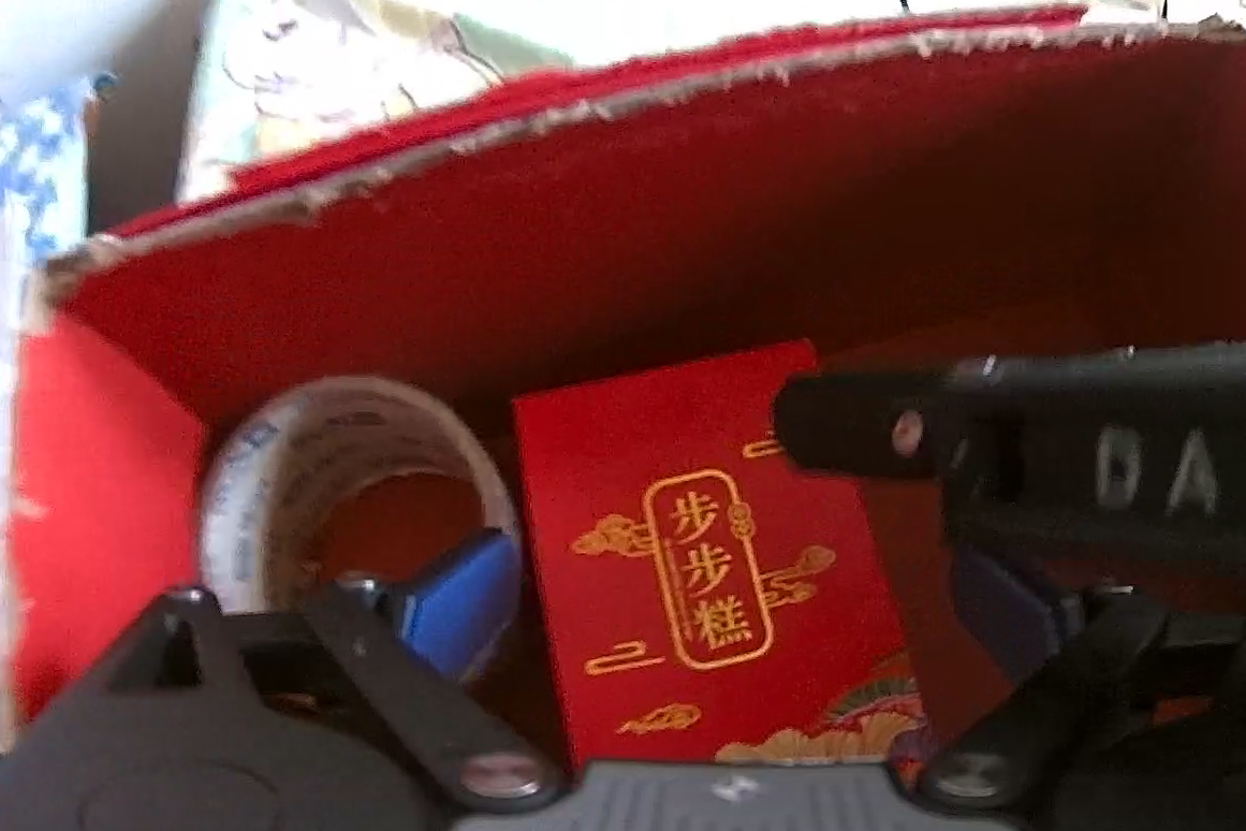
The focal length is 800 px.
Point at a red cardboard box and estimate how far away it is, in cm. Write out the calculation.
Pixel: (719, 614)
Opposite edges: (544, 612), (871, 547)
Span in pixels = sqrt((871 - 544)^2 + (612 - 547)^2) = 333 px
Real span ≈ 7.7 cm
Distance from the camera = focal length * real span / span in pixels = 800 * 7.7 / 333 = 18.5 cm
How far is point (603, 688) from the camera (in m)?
0.162
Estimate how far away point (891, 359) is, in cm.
25.6
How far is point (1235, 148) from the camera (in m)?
0.179
